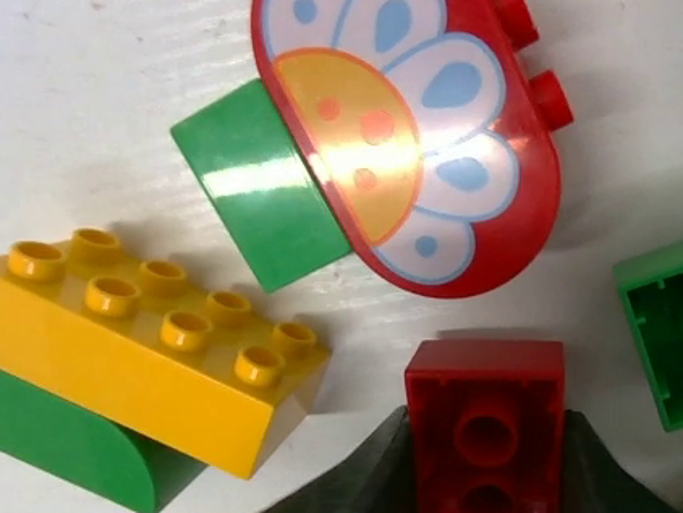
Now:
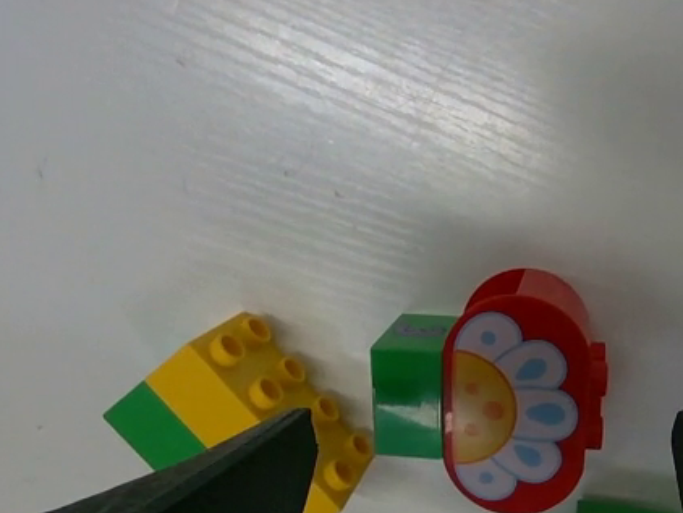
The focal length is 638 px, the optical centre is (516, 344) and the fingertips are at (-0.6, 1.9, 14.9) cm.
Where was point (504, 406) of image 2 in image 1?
[386, 111]
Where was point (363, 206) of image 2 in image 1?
[135, 0]
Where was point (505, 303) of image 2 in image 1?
out of view
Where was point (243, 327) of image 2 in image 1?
[73, 239]
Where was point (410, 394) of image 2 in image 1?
[256, 168]
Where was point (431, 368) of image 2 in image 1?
[259, 110]
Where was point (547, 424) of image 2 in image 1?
[463, 104]
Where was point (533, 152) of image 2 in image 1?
out of view
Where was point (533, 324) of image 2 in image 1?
out of view
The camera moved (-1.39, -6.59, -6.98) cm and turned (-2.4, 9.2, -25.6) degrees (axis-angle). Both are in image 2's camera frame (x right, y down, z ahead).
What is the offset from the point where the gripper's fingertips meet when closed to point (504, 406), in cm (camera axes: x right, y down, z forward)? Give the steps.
Same point in image 1: (386, 111)
Lens distortion: small
With the camera's turn undone = (386, 111) rotated by (2.4, -9.2, 25.6) degrees = (403, 14)
Shift in y = 14 - 406 = -392 px
Pixels from centre = 14 - 344 = -330 px
Depth = (focal length * move down - pixels from centre * move ahead) / shift = (638 * (-6.59) - (-330) * (-6.98)) / (-392) = (-4204.42 - 2303.4) / (-392) = -6507.82 / (-392) = 16.6 cm
Right of the camera = (x - centre x) * depth / focal length = (504 - 516) * 16.6 / 638 = -0.3 cm
Down from the camera = (y - centre y) * depth / focal length = (406 - 344) * 16.6 / 638 = 1.6 cm
Offset = (right, down, depth) - fingertips = (-0.3, 1.6, 16.6) - (-0.6, 1.9, 14.9) = (0.3, -0.3, 1.7) cm
Would closing now pinch that exact spot? maybe
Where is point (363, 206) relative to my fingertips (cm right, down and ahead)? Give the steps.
Same point in image 1: (135, 0)
Lens distortion: small
With the camera's turn undone = (135, 0) rotated by (2.4, -9.2, 25.6) degrees = (197, -244)
Shift in y = -244 - 206 = -450 px
Pixels from centre = -244 - 344 = -588 px
Depth = (focal length * move down - pixels from centre * move ahead) / shift = (638 * (-6.59) - (-588) * (-6.98)) / (-450) = (-4204.42 - 4104.24) / (-450) = -8308.66 / (-450) = 18.5 cm
Right of the camera = (x - centre x) * depth / focal length = (363 - 516) * 18.5 / 638 = -4.4 cm
Down from the camera = (y - centre y) * depth / focal length = (206 - 344) * 18.5 / 638 = -4.0 cm
Offset = (right, down, depth) - fingertips = (-4.4, -4.0, 18.5) - (-0.6, 1.9, 14.9) = (-3.8, -5.9, 3.6) cm
Would closing now pinch that exact spot? no
